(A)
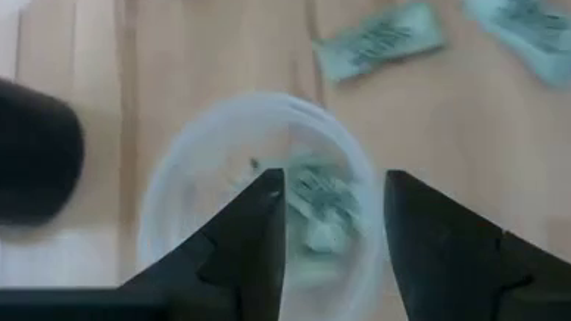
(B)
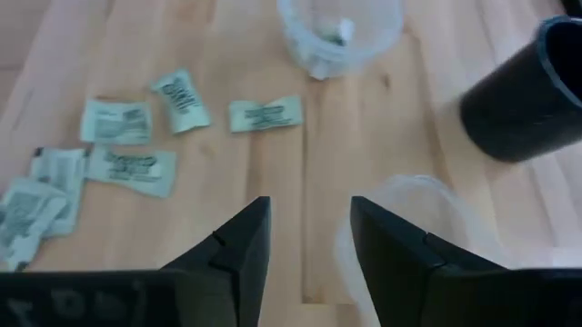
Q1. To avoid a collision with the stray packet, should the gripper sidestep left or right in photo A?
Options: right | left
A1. left

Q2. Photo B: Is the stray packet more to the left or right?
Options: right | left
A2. left

